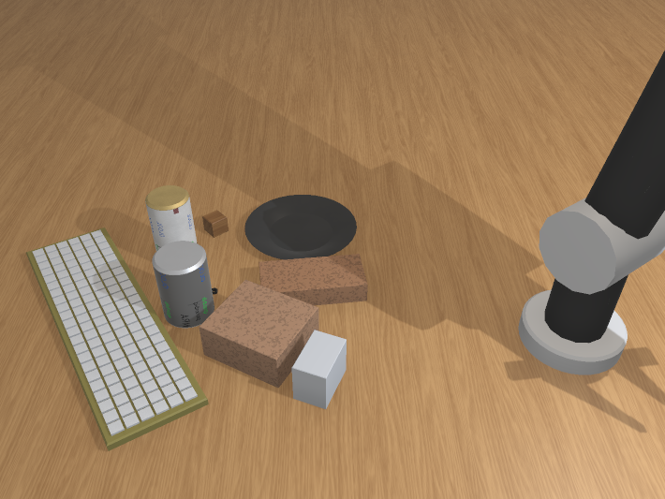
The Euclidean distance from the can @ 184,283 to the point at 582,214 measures 51.7 centimetres.
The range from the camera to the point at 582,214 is 73.1 centimetres.
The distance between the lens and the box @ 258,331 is 83.0 centimetres.
